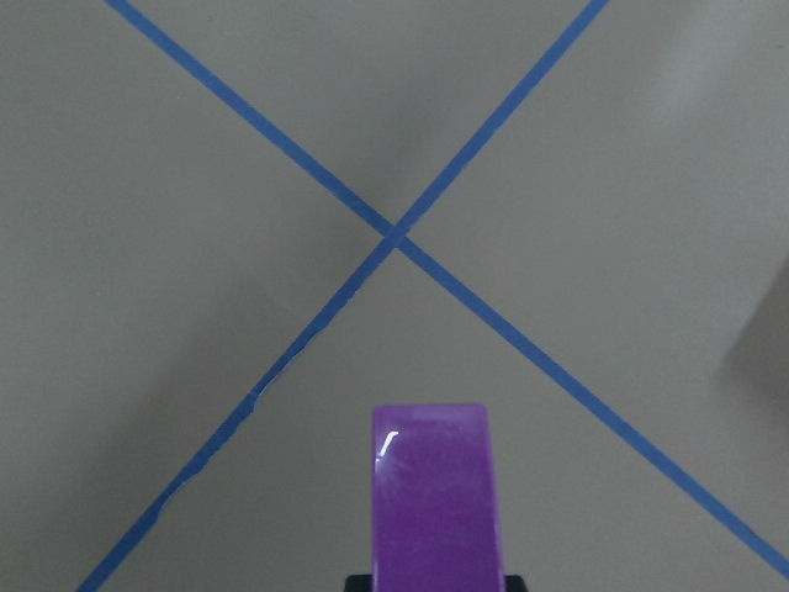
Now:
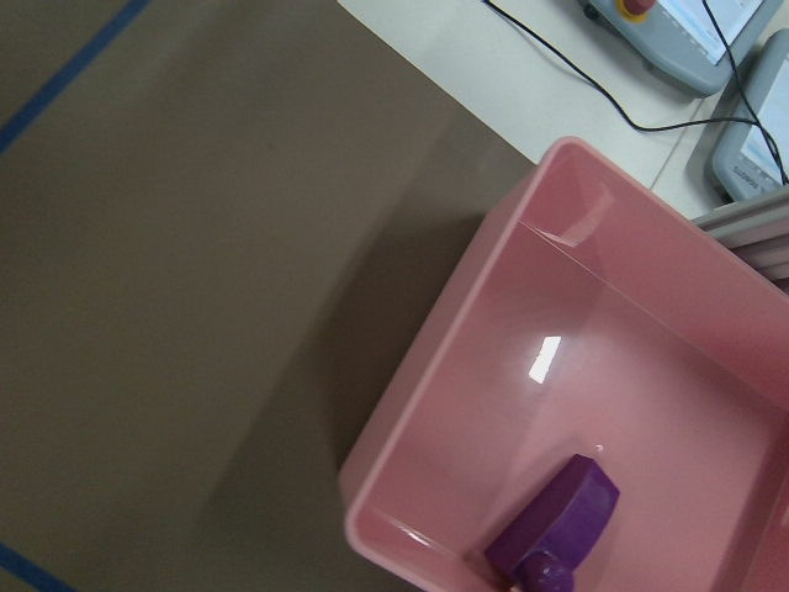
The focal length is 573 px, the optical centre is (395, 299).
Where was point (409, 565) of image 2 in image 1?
out of view
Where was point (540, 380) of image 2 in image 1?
out of view
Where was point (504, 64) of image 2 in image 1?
out of view
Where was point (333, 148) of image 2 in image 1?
out of view
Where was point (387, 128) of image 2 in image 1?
out of view
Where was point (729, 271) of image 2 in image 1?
out of view
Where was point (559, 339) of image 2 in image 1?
out of view
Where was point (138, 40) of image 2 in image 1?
out of view
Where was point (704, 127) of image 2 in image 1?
out of view
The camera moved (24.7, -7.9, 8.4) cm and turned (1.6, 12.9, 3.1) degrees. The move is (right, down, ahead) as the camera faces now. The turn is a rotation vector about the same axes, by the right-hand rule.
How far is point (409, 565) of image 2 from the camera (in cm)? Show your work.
In image 1: out of view, so can't triangulate
Estimated depth ≈ 27.7 cm
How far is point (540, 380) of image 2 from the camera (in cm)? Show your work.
In image 1: out of view, so can't triangulate
Estimated depth ≈ 39.8 cm
